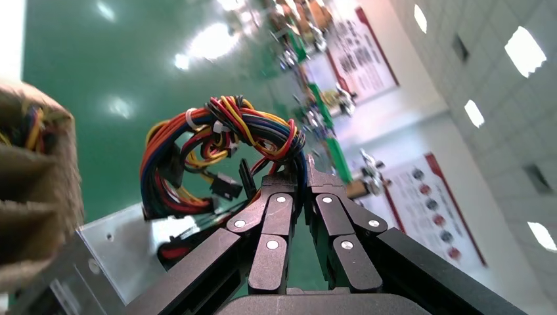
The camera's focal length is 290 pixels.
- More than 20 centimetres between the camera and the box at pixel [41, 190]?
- yes
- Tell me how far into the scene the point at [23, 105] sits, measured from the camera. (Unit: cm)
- 41.8 centimetres
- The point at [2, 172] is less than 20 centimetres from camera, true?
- no
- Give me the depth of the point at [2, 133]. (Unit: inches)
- 16.0 inches
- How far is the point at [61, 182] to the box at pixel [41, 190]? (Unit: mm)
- 32 millimetres
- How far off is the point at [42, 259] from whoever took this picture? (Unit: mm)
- 399 millimetres
